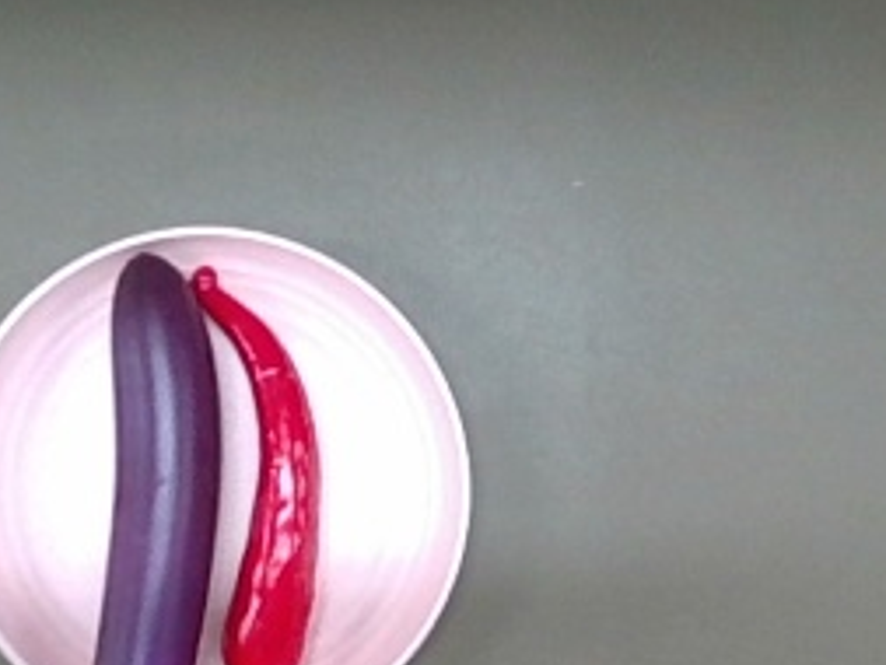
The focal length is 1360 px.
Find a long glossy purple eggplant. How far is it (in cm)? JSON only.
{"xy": [166, 369], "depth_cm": 48.6}
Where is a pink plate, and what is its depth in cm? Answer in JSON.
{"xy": [33, 428], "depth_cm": 52.2}
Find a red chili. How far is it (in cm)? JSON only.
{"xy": [267, 624], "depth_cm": 51.7}
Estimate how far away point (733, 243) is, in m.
0.53
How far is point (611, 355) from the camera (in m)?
0.53
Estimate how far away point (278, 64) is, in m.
0.52
